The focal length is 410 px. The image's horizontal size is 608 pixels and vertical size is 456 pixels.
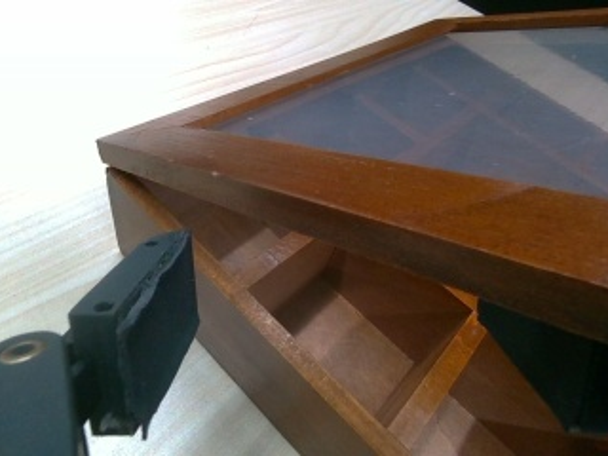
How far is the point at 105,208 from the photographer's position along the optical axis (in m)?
0.199

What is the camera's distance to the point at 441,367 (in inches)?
5.06

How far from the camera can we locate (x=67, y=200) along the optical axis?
0.197 meters

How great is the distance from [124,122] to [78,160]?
39mm

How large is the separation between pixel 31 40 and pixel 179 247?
26.9cm

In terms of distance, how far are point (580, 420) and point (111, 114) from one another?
10.04 inches

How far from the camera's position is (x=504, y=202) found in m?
0.069

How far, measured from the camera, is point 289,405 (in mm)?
131

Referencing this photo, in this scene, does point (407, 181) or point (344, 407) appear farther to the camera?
point (344, 407)

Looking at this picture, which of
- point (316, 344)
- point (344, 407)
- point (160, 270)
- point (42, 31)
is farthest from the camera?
point (42, 31)

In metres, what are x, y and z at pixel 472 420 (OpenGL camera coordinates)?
(0.069, -0.079, -0.169)

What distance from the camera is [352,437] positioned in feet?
0.356

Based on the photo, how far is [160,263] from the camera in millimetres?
81

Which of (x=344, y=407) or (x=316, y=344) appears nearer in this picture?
(x=344, y=407)

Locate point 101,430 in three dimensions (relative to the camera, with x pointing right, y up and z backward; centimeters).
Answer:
(-3.3, -3.3, -6.7)

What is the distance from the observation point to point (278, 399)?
0.445ft

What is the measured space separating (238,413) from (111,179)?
98mm

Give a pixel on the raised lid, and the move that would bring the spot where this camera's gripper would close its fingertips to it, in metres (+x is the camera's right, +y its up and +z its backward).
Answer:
(390,190), offset (0.008, 0.015, 0.036)
